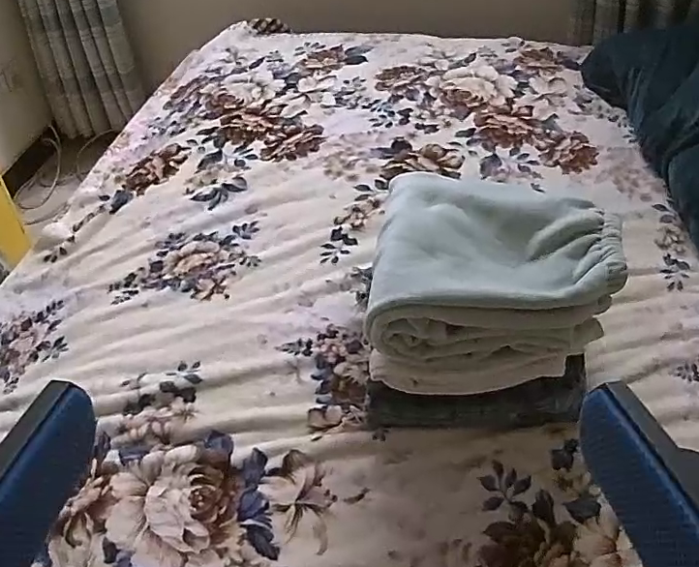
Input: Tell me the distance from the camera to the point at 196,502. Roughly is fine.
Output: 72 centimeters.
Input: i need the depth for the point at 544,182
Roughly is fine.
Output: 112 centimeters.
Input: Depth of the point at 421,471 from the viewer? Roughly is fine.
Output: 74 centimeters.
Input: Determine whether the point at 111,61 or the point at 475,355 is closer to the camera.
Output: The point at 475,355.
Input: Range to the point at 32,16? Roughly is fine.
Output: 182 centimeters.
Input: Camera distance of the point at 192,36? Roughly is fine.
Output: 195 centimeters.
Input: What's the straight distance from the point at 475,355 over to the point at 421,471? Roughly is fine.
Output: 17 centimeters.
